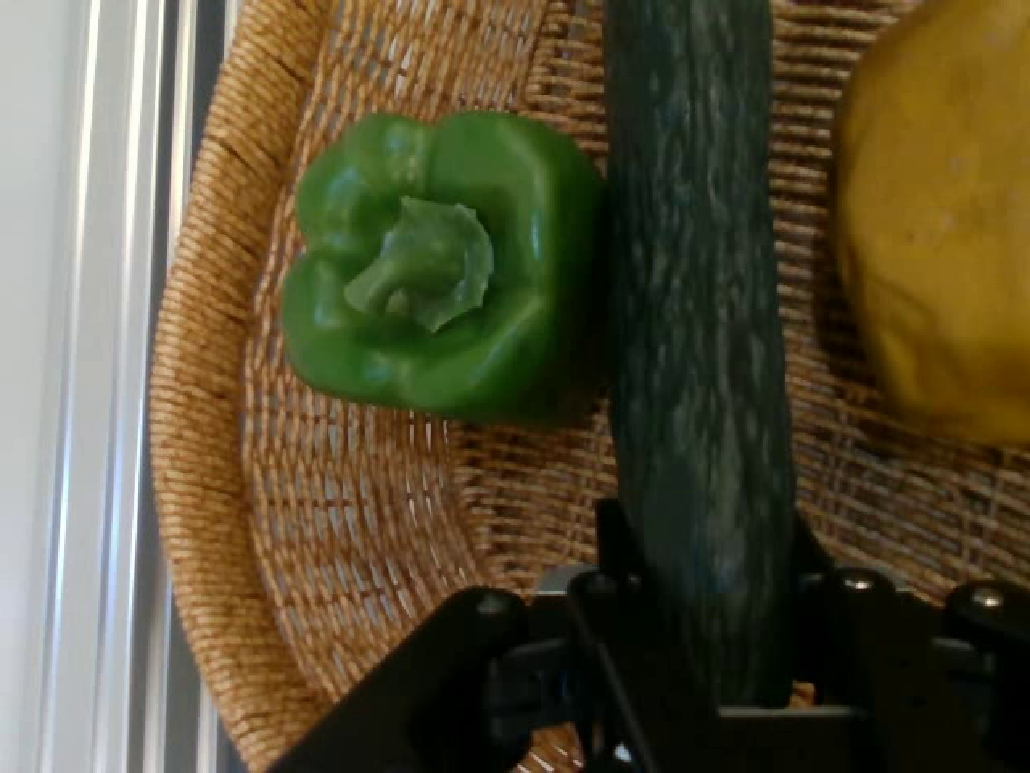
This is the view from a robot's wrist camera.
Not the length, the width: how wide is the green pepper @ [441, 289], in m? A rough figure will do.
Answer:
0.06 m
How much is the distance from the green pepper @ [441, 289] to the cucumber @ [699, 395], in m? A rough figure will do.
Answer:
0.07 m
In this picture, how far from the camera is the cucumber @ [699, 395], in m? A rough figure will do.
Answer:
0.15 m
